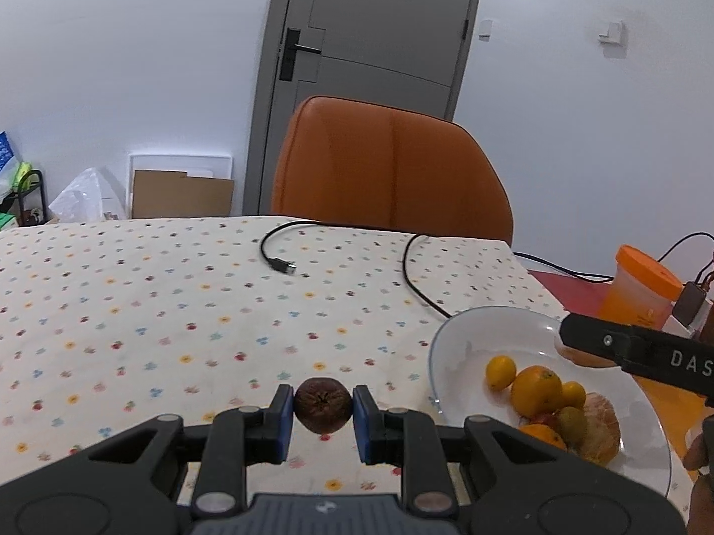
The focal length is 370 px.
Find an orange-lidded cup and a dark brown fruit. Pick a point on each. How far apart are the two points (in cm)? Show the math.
Orange-lidded cup: pixel (643, 293), depth ~ 29.9 cm
Dark brown fruit: pixel (322, 404), depth ~ 13.3 cm
Gap in the image plane ~ 35.7 cm
Depth gap = 29.9 - 13.3 = 16.6 cm
Total distance = sqrt(gap in the image plane**2 + depth gap**2) = sqrt(35.7**2 + 16.6**2) = 39.4 cm
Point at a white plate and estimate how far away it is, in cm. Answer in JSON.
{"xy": [474, 336], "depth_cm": 25.5}
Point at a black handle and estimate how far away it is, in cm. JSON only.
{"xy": [291, 37], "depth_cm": 117.6}
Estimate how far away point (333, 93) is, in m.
1.347
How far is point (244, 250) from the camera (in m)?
0.361
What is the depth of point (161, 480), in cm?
7.0
